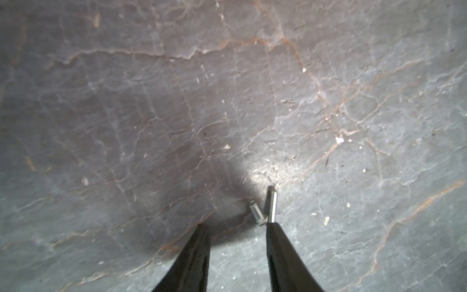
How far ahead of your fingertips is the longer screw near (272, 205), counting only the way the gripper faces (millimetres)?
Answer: 12 millimetres
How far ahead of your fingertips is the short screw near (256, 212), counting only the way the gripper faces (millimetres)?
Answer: 10 millimetres
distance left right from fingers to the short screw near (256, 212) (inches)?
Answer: Right 0.5 inches
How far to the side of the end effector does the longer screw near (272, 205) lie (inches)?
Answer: Right 0.9 inches
